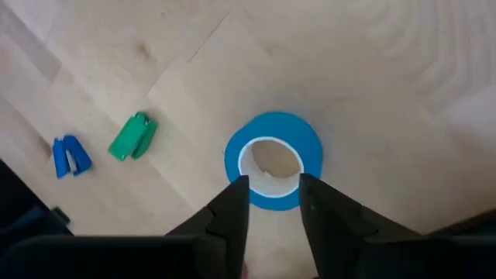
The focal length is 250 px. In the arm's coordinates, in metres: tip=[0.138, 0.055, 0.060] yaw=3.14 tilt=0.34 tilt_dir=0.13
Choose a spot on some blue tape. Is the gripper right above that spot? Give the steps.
Blue tape: at (280, 126)
Where the gripper would land: (292, 144)
Offset right in the picture ≈ -0.010 m
Offset up in the picture ≈ 0.007 m
Picture right, in the arm's axes = (cos(yaw), sin(yaw)) = (cos(3.14), sin(3.14)) = (-1.000, 0.002)
Picture up, in the arm's axes = (-sin(yaw), cos(yaw)) = (-0.002, -1.000)
Move = offset right × picture right + offset up × picture up = -0.010 × (-1.000, 0.002) + 0.007 × (-0.002, -1.000) = (0.010, -0.007) m
New position = tip + move = (0.138, 0.055) + (0.010, -0.007) = (0.148, 0.048) m
Length of the move = √(0.010² + (-0.007)²) = 0.012 m
Lined up (within 0.02 m)? 0.012 < 0.02, so yes
